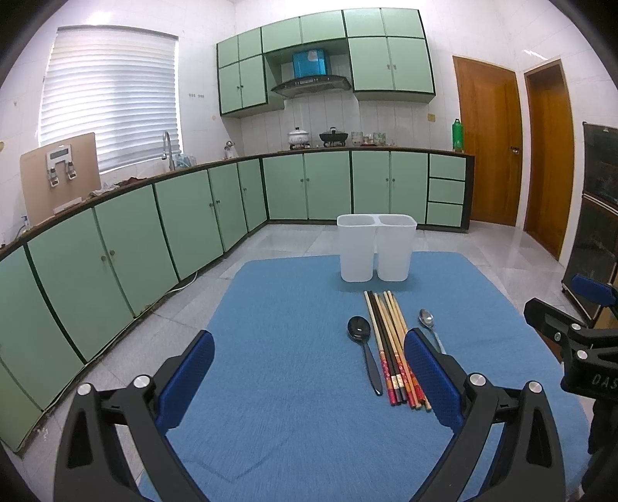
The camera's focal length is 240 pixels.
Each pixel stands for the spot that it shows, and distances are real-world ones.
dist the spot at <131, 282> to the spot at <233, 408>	122.8 centimetres
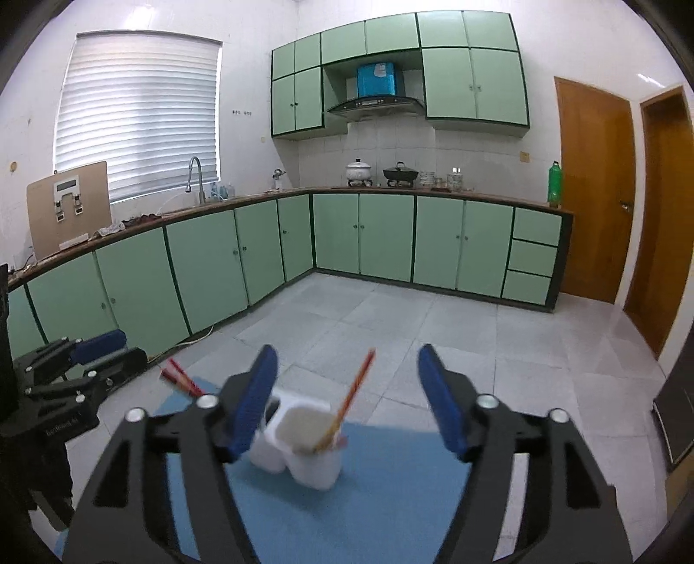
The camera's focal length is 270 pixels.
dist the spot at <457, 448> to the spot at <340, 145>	281.1 centimetres
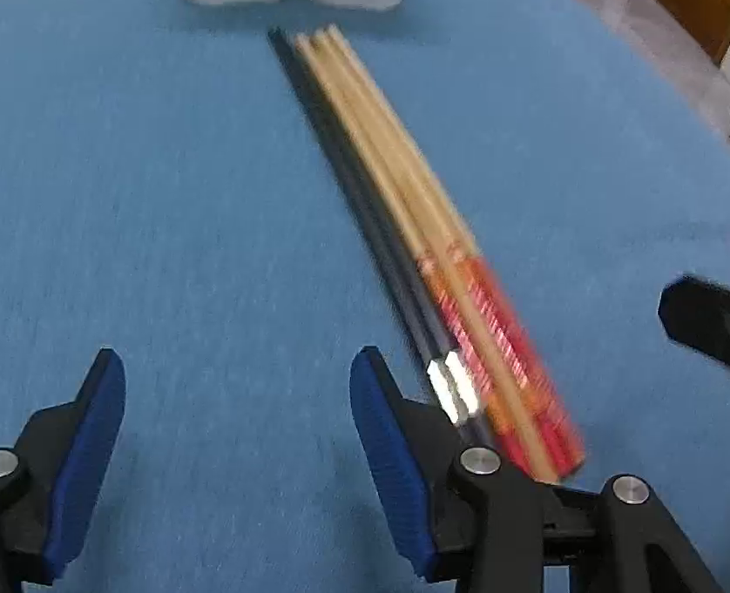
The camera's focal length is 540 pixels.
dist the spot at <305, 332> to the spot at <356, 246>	3.9 centimetres
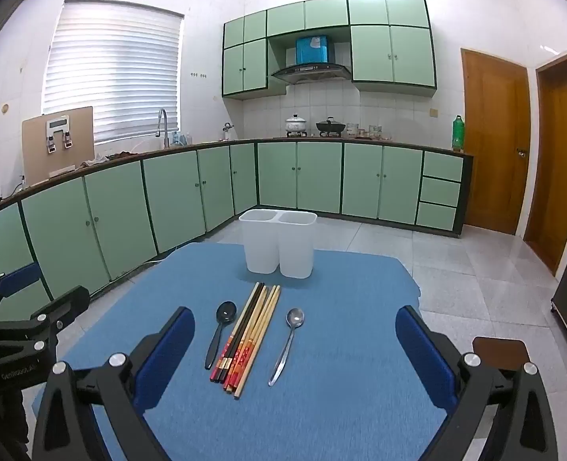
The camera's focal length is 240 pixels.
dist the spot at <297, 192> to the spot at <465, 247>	169.5 centimetres
